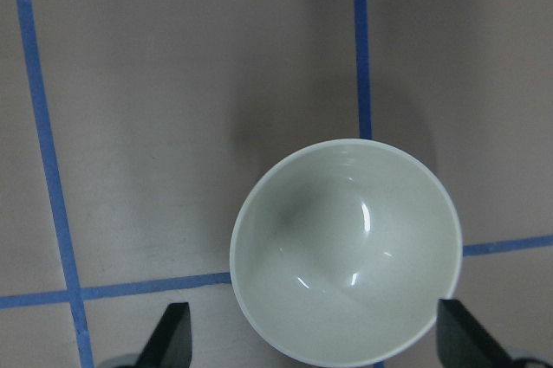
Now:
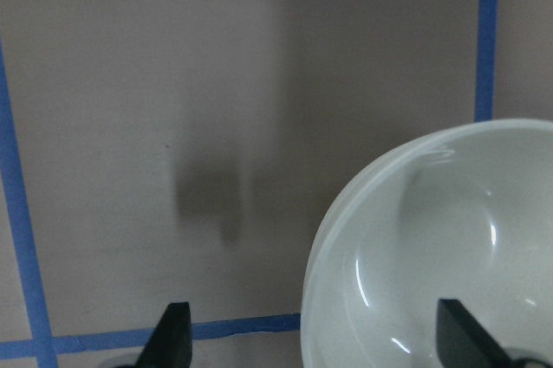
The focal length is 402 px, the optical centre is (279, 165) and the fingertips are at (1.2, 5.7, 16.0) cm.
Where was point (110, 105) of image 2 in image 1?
[115, 131]
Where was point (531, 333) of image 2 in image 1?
[387, 275]
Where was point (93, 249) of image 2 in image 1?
[106, 228]
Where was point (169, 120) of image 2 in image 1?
[154, 140]
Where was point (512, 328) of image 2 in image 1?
[377, 272]
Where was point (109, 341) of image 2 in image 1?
[118, 290]
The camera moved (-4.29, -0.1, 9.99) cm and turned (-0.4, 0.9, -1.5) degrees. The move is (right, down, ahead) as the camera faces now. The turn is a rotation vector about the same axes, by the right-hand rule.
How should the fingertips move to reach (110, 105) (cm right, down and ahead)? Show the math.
Match in image 1: (115, 131)
Lens distortion: small
Corrected for the turn = (115, 131) rotated by (0.4, -0.9, 1.5) degrees = (108, 124)
Disparity in y = 124 - 105 = 19 px
Pixels from centre = 124 - 165 = -41 px
Depth = (focal length × move down - pixels from centre × move ahead) / disparity = (402 × (-0.1) - (-41) × 9.99) / 19 = (-40.2 - (-409.59)) / 19 = 369.39 / 19 = 19.4 cm
Right of the camera = (x - centre x) × depth / focal length = (110 - 279) × 19.4 / 402 = -8.2 cm
Down from the camera = (y - centre y) × depth / focal length = (105 - 165) × 19.4 / 402 = -2.9 cm
From the fingertips = (right, down, depth) - fingertips = (-8.2, -2.9, 19.4) - (1.2, 5.7, 16.0) = (-9.4, -8.6, 3.4) cm
Between the fingers? no
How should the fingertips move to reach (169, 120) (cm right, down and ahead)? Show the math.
Match in image 1: (154, 140)
Lens distortion: small
Corrected for the turn = (154, 140) rotated by (0.4, -0.9, 1.5) degrees = (148, 134)
Disparity in x = 148 - 169 = -21 px
Pixels from centre = 148 - 279 = -131 px
Depth = (focal length × move right - pixels from centre × move ahead) / disparity = (402 × (-4.29) - (-131) × 9.99) / (-21) = (-1724.58 - (-1308.69)) / (-21) = -415.89 / (-21) = 19.8 cm
Right of the camera = (x - centre x) × depth / focal length = (169 - 279) × 19.8 / 402 = -5.4 cm
Down from the camera = (y - centre y) × depth / focal length = (120 - 165) × 19.8 / 402 = -2.2 cm
From the fingertips = (right, down, depth) - fingertips = (-5.4, -2.2, 19.8) - (1.2, 5.7, 16.0) = (-6.6, -7.9, 3.8) cm
Between the fingers? no
